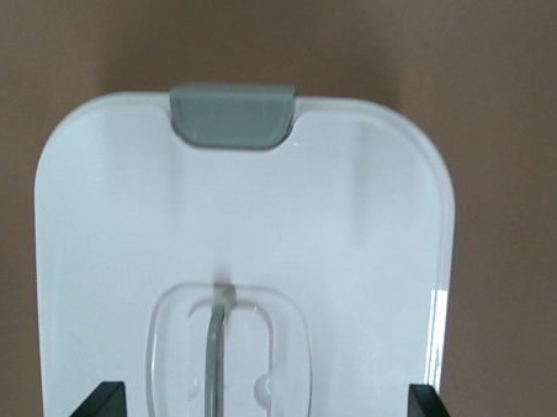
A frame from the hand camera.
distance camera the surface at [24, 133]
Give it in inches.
~17.0 inches.
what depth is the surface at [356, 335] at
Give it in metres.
~0.259 metres.
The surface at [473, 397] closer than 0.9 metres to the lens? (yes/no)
Yes.
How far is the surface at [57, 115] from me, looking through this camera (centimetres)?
~42.6 centimetres.
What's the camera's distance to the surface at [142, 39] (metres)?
~0.407 metres.
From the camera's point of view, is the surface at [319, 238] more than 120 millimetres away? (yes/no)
Yes.
